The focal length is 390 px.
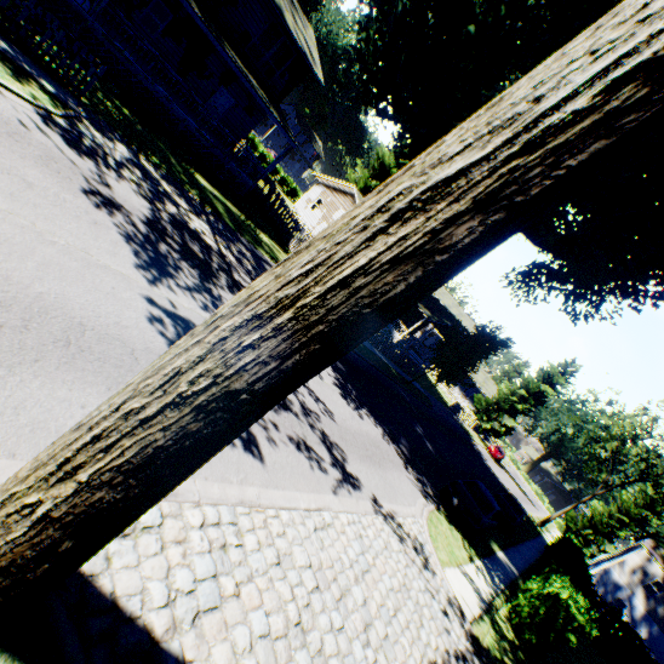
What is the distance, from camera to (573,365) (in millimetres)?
51762

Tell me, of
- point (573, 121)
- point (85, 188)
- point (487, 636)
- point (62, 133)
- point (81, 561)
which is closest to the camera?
point (573, 121)

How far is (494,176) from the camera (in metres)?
1.90

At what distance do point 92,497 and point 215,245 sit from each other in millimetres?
11947

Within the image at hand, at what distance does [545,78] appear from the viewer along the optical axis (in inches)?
74.5

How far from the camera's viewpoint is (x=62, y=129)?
30.6 ft

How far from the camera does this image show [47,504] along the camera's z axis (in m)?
2.36

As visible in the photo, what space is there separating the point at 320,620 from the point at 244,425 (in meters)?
5.11

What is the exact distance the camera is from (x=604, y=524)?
52.1 m

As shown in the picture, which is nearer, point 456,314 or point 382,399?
point 382,399

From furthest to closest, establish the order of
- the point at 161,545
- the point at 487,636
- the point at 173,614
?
the point at 487,636 → the point at 161,545 → the point at 173,614

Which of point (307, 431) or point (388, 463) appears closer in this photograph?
point (307, 431)

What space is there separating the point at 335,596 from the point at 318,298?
6.35m

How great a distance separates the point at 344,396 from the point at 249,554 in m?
9.19

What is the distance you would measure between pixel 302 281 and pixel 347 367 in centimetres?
1585

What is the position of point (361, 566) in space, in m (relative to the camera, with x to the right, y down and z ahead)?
(0.58, 4.67, 7.69)

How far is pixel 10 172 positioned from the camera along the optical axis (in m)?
6.57

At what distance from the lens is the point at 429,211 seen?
1.93 meters

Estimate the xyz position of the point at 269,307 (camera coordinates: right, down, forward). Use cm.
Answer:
(-34, -13, 209)

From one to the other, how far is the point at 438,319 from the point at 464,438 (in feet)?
40.4

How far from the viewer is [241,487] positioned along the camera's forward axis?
20.6 feet

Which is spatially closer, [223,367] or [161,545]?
[223,367]

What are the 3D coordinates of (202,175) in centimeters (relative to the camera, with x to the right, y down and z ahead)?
(-635, -770, 1885)
